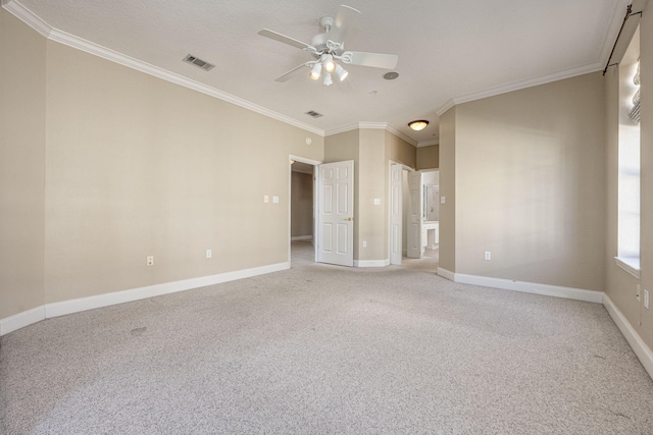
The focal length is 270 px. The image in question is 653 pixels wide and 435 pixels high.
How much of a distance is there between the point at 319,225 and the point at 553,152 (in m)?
3.89

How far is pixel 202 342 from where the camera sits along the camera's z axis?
6.95ft

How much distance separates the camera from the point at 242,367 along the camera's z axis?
5.83ft

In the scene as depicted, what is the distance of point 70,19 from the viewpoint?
97.3 inches

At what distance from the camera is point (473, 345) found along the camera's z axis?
2.08 metres

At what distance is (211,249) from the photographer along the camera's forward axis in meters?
3.91

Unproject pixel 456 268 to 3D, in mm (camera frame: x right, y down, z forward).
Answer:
(1930, 757, 4055)

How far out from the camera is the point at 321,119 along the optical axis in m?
5.04

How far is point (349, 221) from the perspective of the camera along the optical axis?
5.33 metres

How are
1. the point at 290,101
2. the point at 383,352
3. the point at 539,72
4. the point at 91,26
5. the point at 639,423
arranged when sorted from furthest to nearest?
the point at 290,101 > the point at 539,72 > the point at 91,26 > the point at 383,352 > the point at 639,423

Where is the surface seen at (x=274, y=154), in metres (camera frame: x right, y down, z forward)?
(-0.90, -1.11, 4.80)

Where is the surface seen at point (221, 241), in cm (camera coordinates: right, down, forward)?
(-154, 36, 404)

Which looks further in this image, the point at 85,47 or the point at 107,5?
the point at 85,47

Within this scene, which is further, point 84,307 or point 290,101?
point 290,101

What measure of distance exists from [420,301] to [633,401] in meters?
1.79

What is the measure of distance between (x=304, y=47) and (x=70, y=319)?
10.8 feet

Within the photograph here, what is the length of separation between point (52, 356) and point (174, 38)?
9.53ft

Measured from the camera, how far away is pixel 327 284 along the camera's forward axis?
3.91 metres

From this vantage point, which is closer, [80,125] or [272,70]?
[80,125]

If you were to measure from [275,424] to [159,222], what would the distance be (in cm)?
291

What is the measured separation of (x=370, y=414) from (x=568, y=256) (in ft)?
11.0

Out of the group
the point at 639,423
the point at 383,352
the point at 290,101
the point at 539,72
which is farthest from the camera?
the point at 290,101

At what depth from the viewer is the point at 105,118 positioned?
2.93 m
